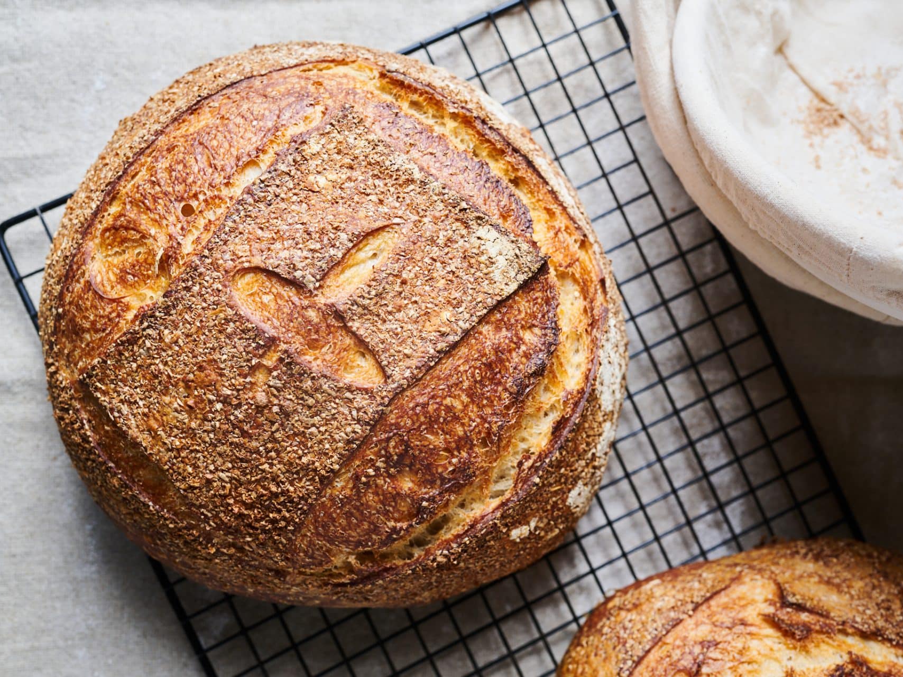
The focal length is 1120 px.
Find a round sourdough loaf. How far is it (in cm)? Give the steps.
Pixel: (332, 331)
Endpoints: (84, 181), (592, 489)
Span in the image = sqrt((592 - 84)**2 + (489 - 181)**2) = 594 px
Real span ~ 23.0 cm
Distance = focal length * real span / span in the image = 1120 * 23.0 / 594 = 43.4 cm
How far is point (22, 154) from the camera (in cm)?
53.2
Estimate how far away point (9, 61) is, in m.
0.531
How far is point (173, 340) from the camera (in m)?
0.425
